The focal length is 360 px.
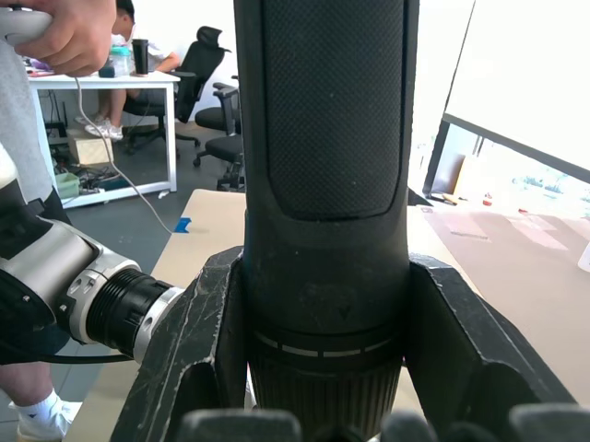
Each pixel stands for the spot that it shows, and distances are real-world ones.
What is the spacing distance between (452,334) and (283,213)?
0.118 ft

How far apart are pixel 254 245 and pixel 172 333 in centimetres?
2.2

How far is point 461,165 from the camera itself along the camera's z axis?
1563mm

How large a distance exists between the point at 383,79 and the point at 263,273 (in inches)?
1.66

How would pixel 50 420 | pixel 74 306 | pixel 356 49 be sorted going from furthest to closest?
pixel 50 420 → pixel 74 306 → pixel 356 49

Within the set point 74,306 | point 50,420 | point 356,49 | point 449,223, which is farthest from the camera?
point 50,420

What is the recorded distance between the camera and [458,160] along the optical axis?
154.7 centimetres

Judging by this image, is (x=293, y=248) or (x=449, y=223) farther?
(x=449, y=223)

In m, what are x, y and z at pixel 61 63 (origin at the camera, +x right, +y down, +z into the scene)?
(-0.239, -0.156, 0.361)

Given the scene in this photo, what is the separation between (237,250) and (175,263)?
36.8 cm

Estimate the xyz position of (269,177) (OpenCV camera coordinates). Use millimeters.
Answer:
(-5, -7, 65)

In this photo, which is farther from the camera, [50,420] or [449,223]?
[50,420]

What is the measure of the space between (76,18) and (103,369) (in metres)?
0.32

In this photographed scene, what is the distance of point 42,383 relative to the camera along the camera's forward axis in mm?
878

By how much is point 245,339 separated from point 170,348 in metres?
0.02

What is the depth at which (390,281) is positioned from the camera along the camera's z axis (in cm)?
7.3

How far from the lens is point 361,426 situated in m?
0.08

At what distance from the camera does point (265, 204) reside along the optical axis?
2.65 inches

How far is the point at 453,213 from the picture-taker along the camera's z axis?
0.65 meters

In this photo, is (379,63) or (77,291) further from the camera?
(77,291)

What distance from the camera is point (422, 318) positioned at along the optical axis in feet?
0.24

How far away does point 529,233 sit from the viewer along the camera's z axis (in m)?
0.61

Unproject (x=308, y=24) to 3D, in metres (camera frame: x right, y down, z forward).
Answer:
(0.002, -0.031, 0.057)
